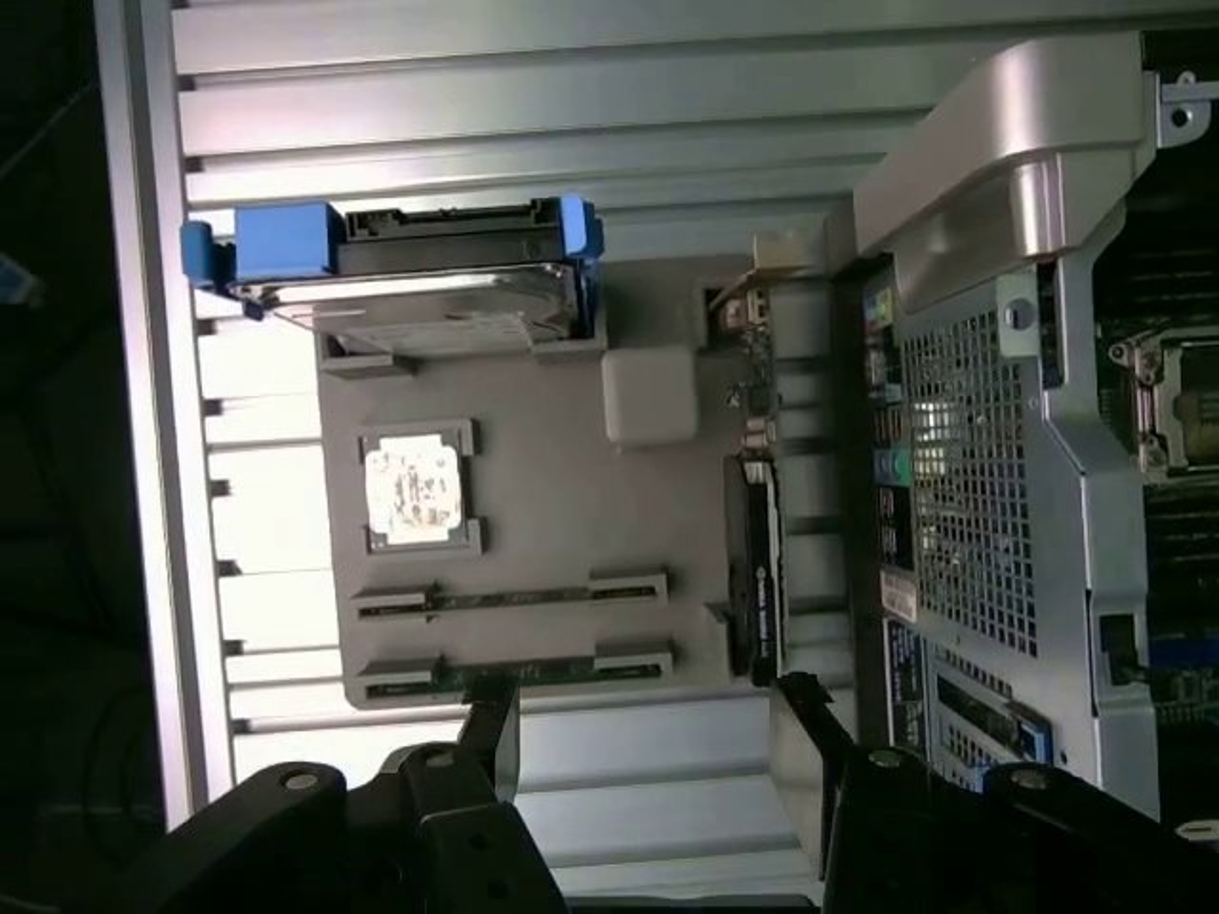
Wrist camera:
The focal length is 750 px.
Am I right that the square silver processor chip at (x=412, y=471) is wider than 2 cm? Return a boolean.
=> True
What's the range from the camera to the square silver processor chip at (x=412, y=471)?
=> 34.5 cm
